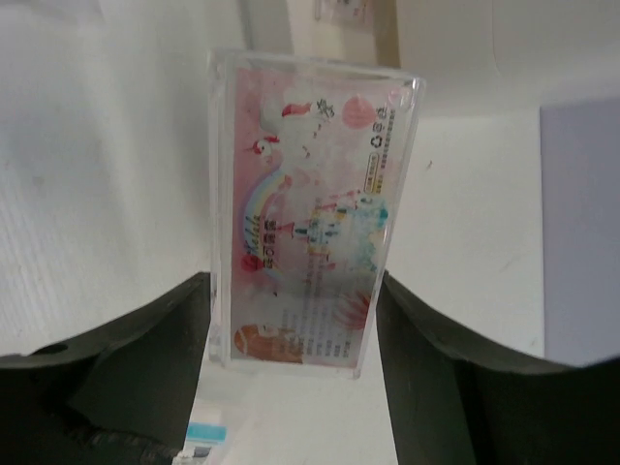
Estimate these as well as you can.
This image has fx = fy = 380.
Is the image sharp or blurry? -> It's somewhat blurry, with soft detail across the frame.
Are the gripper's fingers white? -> No, they're black.
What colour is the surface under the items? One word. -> White
Tell me the distance between the camera and the pink-white flat packet seen at column 305, row 251. -> 12.8 cm
